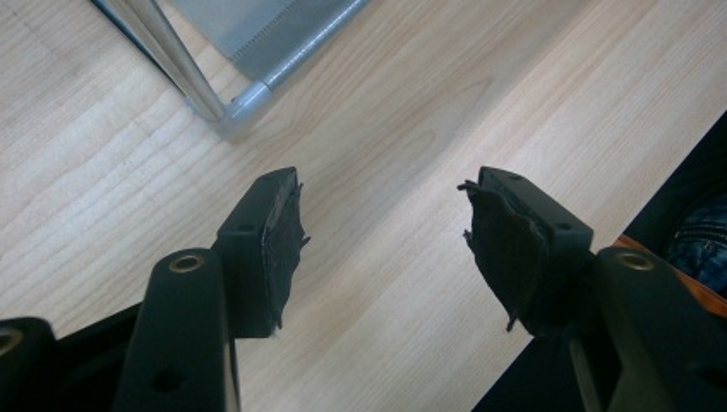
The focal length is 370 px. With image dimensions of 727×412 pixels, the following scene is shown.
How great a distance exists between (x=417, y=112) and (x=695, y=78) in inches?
7.55

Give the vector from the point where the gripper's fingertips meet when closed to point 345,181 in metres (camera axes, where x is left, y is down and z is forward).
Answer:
(0.015, -0.009, 0.099)

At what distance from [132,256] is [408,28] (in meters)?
0.196

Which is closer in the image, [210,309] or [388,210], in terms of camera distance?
[210,309]

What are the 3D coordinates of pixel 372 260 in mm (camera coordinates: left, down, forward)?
(-5, 30, 206)

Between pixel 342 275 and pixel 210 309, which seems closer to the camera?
pixel 210 309

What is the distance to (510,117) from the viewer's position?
0.223 meters

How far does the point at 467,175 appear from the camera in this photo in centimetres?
21.7

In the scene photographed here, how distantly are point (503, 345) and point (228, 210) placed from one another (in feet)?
0.563

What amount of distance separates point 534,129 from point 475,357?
139 millimetres

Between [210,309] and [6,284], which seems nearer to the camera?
[210,309]

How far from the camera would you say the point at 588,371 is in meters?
0.070

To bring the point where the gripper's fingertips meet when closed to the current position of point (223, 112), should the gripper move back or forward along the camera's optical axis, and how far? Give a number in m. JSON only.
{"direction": "forward", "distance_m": 0.062}

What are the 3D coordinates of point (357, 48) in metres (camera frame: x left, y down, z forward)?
(0.004, -0.089, 0.211)

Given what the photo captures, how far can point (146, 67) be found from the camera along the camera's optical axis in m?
0.195

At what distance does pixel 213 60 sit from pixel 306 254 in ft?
0.380

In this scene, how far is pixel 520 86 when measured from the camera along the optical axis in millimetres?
225

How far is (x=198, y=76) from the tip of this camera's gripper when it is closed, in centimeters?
8.0

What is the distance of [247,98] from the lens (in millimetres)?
191

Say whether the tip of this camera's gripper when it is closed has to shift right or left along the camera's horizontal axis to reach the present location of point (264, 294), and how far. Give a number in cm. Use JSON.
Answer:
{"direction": "left", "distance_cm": 2.6}

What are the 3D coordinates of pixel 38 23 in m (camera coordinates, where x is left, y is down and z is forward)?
(0.166, -0.093, 0.189)

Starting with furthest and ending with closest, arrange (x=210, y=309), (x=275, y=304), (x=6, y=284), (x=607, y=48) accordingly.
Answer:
(x=607, y=48) > (x=6, y=284) > (x=275, y=304) > (x=210, y=309)

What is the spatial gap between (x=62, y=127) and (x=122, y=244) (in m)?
0.067

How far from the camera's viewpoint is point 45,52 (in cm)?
18.9

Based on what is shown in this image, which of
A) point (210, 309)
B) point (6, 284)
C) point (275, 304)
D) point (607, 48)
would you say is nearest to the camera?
point (210, 309)

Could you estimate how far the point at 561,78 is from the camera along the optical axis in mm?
229

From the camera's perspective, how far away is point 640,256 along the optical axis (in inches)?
2.91
